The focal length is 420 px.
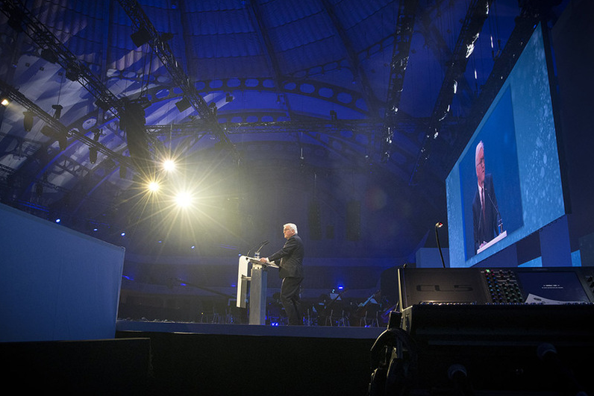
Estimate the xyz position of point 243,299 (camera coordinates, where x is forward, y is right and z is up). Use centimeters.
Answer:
(497, -64, -121)

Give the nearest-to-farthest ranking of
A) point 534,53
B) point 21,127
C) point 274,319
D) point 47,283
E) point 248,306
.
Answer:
1. point 47,283
2. point 534,53
3. point 248,306
4. point 274,319
5. point 21,127

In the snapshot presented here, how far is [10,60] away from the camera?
30.8 feet

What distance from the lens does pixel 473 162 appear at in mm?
5231

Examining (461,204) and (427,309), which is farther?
(461,204)

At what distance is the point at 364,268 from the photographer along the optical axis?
15005 millimetres

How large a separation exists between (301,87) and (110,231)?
30.6ft

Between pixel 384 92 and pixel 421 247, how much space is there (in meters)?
4.13

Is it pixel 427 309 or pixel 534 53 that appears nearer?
pixel 427 309

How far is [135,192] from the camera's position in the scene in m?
15.6

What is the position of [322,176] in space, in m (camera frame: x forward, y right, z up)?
(15.36, 0.94, 0.79)

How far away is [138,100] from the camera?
30.1 ft

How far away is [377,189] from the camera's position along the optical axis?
1500 centimetres

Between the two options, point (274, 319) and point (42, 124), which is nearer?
point (274, 319)

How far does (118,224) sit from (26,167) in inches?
165

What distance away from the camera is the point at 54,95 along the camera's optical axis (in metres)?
10.5

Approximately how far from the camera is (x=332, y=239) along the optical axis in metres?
15.5

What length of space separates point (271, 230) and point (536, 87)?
507 inches

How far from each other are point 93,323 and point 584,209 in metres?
3.32

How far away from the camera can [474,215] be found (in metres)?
4.98

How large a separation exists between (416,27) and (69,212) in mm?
12352

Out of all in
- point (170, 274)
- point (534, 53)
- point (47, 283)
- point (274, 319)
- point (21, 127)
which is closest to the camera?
point (47, 283)

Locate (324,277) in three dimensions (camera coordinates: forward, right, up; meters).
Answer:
(15.19, 0.99, -2.88)
